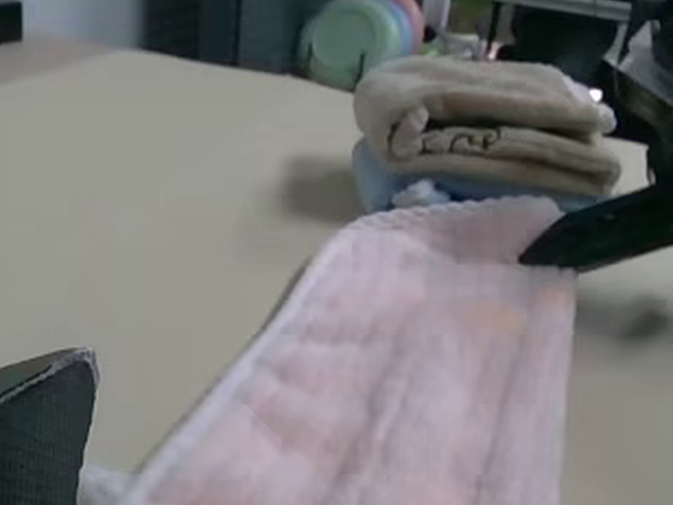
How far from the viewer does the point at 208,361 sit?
1.077ft

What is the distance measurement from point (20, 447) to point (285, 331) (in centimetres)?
25.6

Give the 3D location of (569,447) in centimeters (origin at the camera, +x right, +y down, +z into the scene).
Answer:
(8.3, 7.0, 30.5)

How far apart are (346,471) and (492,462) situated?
5.1 centimetres

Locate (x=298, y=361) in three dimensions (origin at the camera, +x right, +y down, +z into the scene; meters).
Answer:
(-0.014, 0.040, 0.315)

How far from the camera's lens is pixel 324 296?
36.5 centimetres

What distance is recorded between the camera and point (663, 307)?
44.2 centimetres

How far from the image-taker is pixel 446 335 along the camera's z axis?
0.347 meters

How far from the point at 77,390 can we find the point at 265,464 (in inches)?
6.67

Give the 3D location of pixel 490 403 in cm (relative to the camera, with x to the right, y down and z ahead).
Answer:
(5.5, 5.4, 30.8)

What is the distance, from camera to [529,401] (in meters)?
0.315

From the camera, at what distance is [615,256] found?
40.9 cm

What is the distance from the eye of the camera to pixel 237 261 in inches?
16.81

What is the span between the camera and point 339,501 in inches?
9.77

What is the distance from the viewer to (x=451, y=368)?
32.4 cm

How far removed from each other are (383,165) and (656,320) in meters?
0.168
